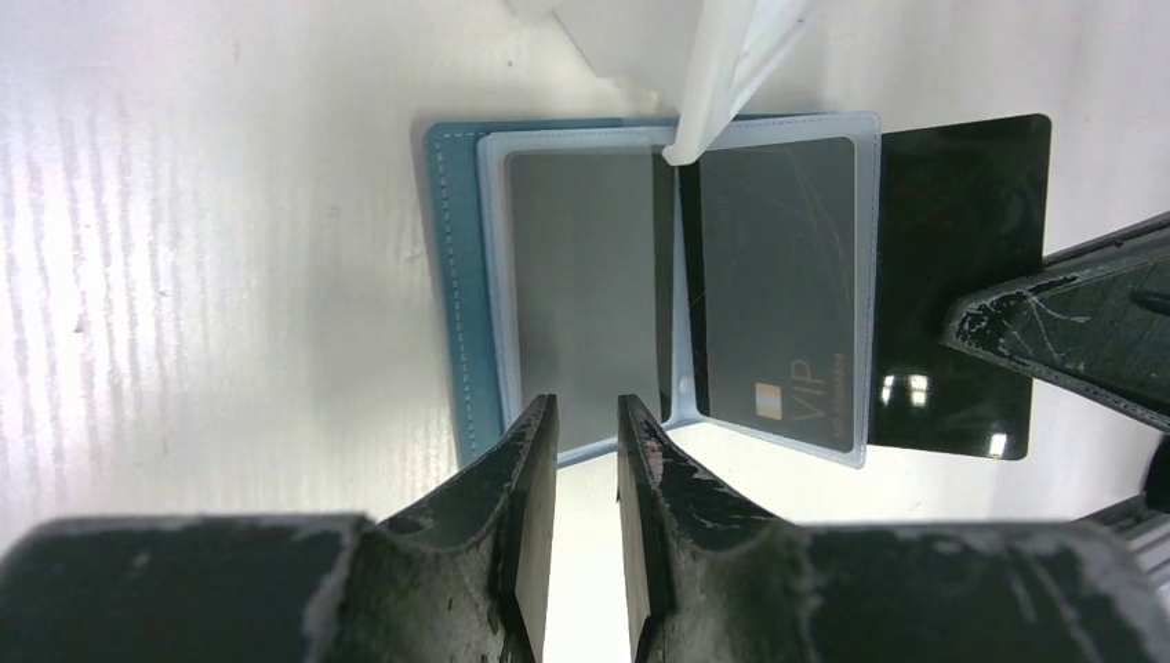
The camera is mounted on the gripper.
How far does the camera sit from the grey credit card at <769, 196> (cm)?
16.8cm
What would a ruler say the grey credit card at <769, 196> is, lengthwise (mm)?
86mm
